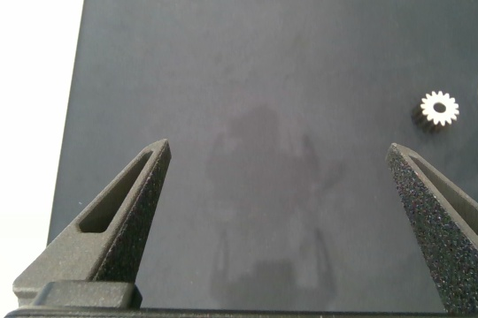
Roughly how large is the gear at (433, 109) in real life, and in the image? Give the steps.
Actual size ≈ 4.3 cm
Opposite edges: (422, 98), (449, 125)
Size in pixels = √((449 − 422)² + (125 − 98)²) = 38 px
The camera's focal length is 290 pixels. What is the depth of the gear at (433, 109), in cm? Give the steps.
Distance from the camera = focal length × actual size / size in pixels = 290 × 4.3 / 38 = 32.8 cm
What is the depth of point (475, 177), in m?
0.331
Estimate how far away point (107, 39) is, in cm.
41.3
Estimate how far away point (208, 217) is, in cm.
33.2
